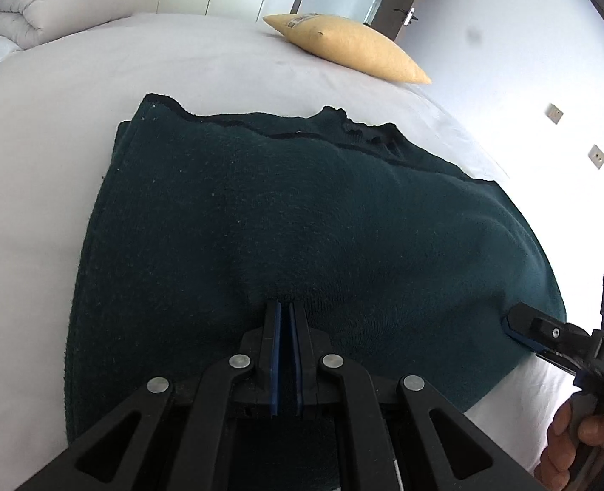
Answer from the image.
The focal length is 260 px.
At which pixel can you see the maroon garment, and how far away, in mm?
Not in view
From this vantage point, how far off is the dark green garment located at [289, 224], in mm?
140
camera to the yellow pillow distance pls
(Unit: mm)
556
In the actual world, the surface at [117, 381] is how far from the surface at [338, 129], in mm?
289
